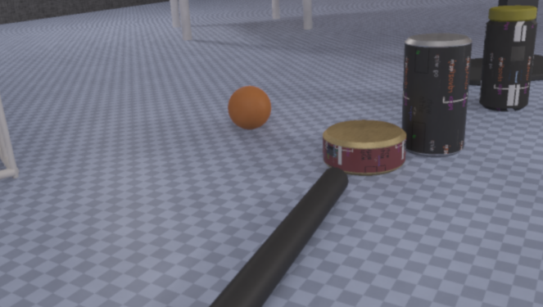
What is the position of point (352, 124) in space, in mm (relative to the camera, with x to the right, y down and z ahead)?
(87, -31, 562)

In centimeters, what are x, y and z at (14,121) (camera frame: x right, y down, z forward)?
(-39.0, -4.8, 77.7)

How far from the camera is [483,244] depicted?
1.276 feet

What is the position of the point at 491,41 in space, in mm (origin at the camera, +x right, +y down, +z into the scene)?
(284, -145, 676)

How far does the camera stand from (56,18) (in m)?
2.591

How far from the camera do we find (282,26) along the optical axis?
5.672 feet

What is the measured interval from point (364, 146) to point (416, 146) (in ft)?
0.274

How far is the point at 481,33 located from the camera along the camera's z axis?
53.39 inches

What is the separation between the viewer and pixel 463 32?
54.59 inches

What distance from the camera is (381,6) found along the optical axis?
7.188ft

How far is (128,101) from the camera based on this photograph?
856mm

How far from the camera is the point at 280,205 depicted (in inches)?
18.34

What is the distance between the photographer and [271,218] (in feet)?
1.449
